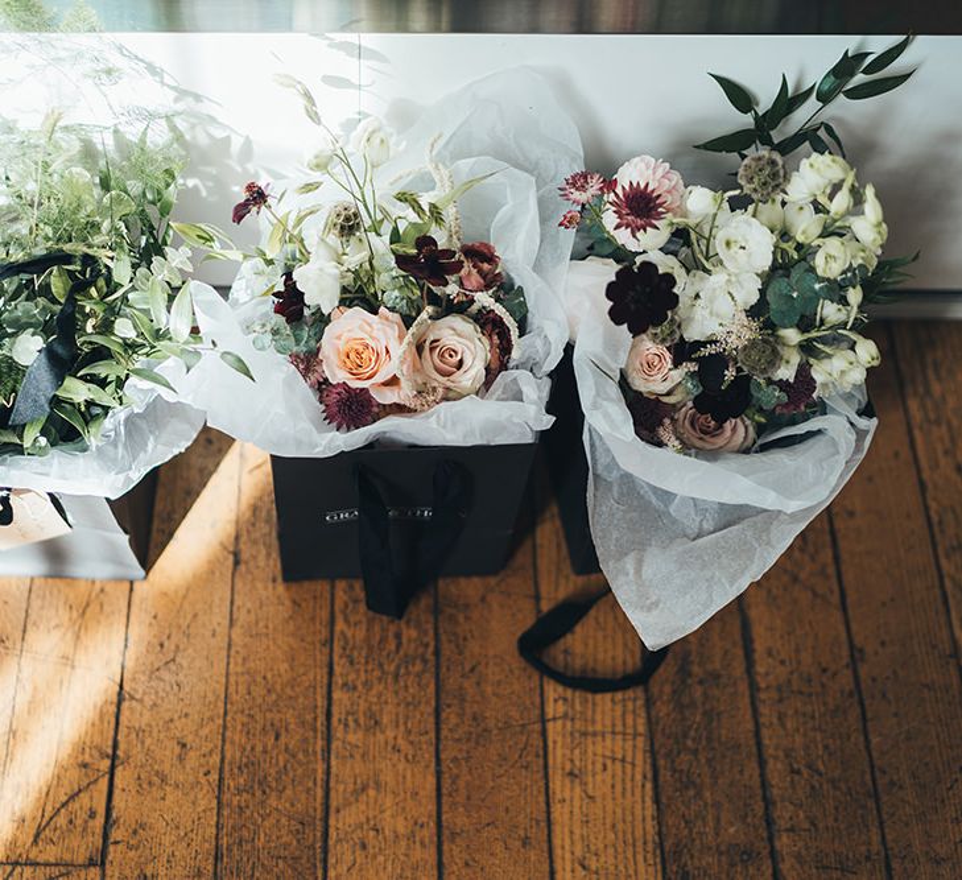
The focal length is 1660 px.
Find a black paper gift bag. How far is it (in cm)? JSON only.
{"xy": [400, 515], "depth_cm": 136.9}
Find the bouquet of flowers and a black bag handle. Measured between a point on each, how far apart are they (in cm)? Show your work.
Bouquet of flowers: at (725, 351), depth ~ 126.9 cm
Black bag handle: at (426, 546), depth ~ 137.4 cm
Difference in the image plane ~ 28.0 cm
Depth difference = 137.4 - 126.9 = 10.5 cm
Distance = sqrt(difference in the image plane**2 + depth difference**2) = sqrt(28.0**2 + 10.5**2) = 29.9 cm
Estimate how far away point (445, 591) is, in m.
1.482
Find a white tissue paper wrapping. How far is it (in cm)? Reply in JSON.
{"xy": [492, 215], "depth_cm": 134.5}
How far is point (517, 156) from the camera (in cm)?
135.0
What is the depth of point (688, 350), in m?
1.286
